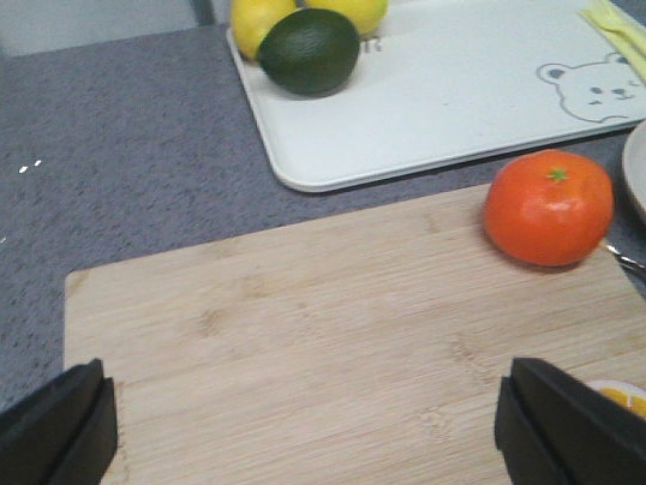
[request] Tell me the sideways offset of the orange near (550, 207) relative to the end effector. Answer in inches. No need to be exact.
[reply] 6 inches to the right to line up with the orange near (550, 207).
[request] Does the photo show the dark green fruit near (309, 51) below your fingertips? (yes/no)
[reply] No.
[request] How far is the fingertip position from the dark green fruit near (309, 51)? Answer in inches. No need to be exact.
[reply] 16 inches, roughly.
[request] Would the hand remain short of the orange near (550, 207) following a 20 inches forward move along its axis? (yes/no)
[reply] no
